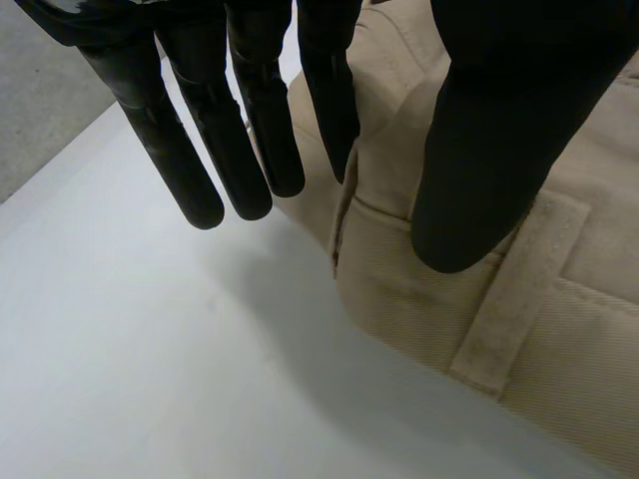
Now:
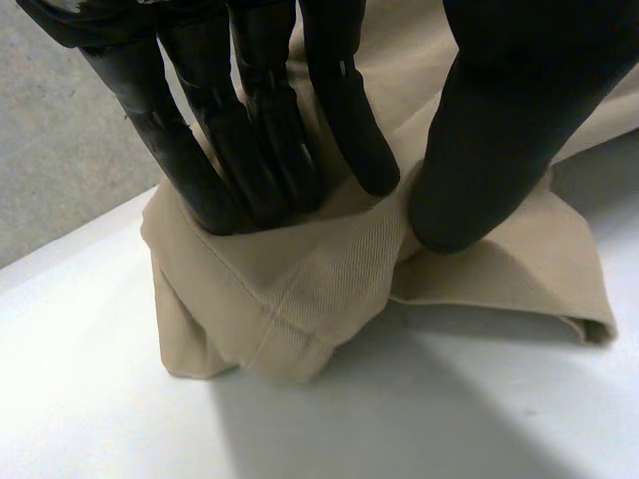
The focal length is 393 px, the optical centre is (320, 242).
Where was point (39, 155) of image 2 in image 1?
out of view
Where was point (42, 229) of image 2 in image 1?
out of view
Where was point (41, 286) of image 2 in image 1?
out of view
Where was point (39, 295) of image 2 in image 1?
out of view
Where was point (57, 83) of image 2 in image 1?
out of view
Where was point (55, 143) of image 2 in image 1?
out of view
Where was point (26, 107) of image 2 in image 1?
out of view
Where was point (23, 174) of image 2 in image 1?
out of view
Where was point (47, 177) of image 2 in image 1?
out of view
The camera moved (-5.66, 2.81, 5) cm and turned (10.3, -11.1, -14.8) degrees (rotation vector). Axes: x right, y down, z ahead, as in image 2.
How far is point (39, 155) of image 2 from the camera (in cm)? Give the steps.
Same point in image 1: out of view, so can't triangulate
Depth ≈ 51.0 cm
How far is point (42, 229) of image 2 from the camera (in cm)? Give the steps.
Same point in image 1: out of view, so can't triangulate
Depth ≈ 53.5 cm
